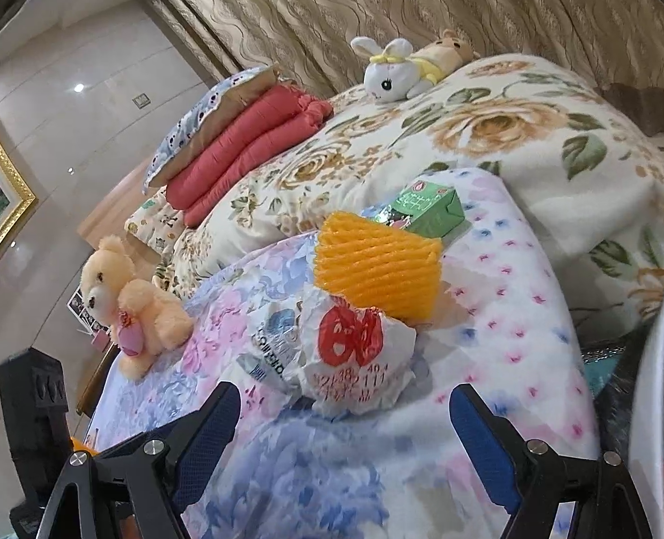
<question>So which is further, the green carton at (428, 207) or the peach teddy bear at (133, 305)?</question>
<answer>The peach teddy bear</answer>
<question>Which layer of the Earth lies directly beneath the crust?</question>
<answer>The mantle</answer>
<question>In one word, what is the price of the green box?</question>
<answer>Unknown</answer>
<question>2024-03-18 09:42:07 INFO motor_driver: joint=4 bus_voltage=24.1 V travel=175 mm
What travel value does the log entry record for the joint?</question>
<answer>The log entry records a travel of 175 mm.</answer>
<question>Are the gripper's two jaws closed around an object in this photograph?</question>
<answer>No, the jaws are open and are not holding anything.</answer>
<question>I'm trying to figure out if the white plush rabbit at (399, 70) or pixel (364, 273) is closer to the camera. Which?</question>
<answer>Pixel (364, 273)</answer>
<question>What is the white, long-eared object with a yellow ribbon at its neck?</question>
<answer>A plush rabbit</answer>
